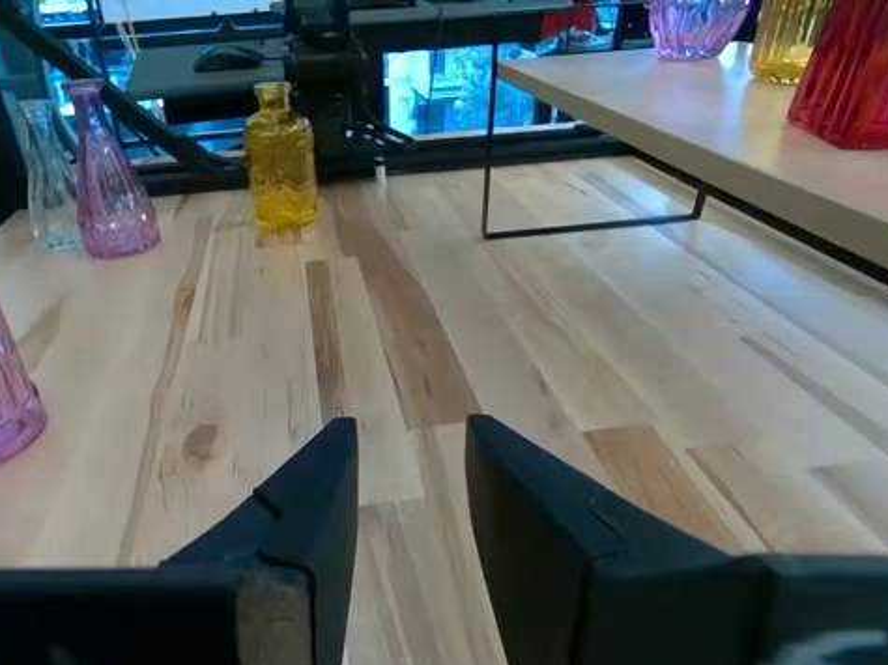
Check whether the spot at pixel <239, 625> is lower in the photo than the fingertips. yes
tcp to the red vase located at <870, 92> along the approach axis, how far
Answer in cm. 14.0 cm
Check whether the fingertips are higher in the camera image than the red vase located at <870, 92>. no
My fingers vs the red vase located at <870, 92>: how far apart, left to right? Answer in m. right 0.176 m
